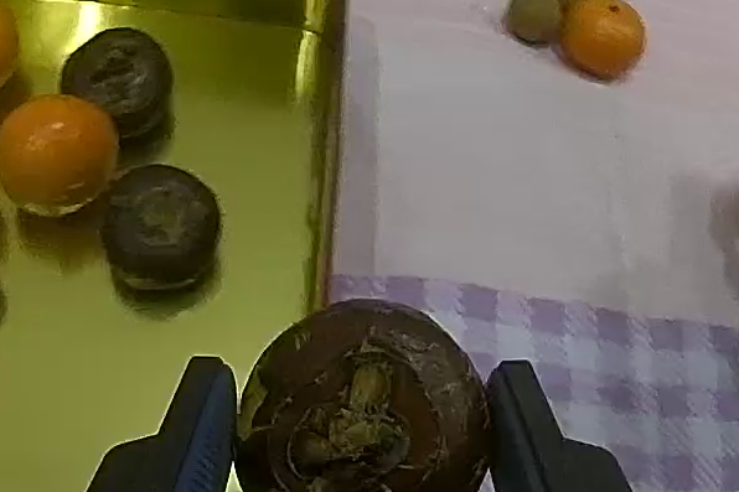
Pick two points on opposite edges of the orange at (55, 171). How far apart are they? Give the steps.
Physical size ≈ 3.8 cm
Opposite edges: (55, 94), (55, 216)
Size in pixels = 216 − 94 = 122 px
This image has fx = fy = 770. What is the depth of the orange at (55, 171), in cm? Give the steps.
Distance = focal length × physical size / size in pixels = 770 × 3.8 / 122 = 24.0 cm
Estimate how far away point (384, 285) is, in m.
0.25
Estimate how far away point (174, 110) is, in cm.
27.5
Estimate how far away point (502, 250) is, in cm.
26.6
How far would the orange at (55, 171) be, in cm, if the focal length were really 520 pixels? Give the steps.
Distance = focal length × physical size / size in pixels = 520 × 3.8 / 122 = 16.2 cm
